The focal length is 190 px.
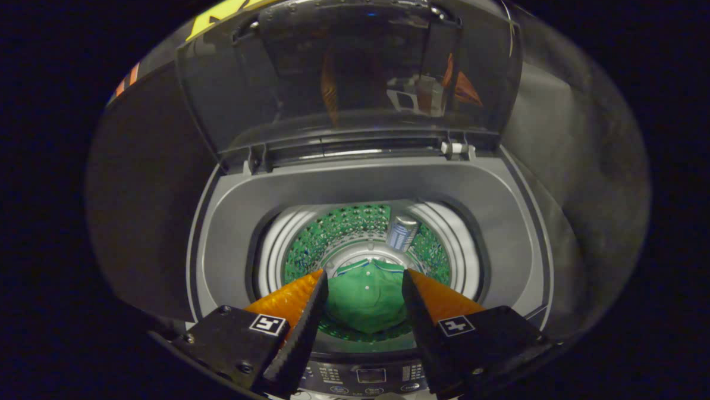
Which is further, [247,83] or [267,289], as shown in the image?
[267,289]

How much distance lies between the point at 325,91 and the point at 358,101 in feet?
0.118

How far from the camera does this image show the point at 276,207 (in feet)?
0.784

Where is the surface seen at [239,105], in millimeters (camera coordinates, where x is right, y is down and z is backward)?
(-131, -119, -158)

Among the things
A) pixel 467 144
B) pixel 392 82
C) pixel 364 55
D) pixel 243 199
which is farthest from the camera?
pixel 243 199

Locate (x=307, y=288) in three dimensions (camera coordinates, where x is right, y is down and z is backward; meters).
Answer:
(-0.034, 0.070, -0.117)

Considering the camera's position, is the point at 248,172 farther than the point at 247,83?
Yes

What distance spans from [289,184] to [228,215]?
9.4 cm

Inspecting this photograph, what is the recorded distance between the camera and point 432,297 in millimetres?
98

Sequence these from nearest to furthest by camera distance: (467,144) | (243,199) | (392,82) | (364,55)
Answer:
(364,55) < (392,82) < (467,144) < (243,199)

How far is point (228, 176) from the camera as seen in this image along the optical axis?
206mm

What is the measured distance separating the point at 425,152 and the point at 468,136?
62 mm

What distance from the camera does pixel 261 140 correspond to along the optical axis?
19.5cm

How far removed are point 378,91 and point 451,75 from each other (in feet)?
0.265

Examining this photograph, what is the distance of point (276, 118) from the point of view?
0.585ft

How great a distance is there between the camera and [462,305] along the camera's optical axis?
0.269 ft

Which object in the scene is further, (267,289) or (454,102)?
(267,289)

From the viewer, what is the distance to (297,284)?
0.120 meters

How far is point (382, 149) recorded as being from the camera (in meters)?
0.207

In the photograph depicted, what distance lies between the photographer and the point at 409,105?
0.170 metres

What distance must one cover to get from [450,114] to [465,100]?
28 mm

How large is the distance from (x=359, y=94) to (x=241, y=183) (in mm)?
173

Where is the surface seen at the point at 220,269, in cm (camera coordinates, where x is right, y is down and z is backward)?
(-16.3, 9.4, -17.2)
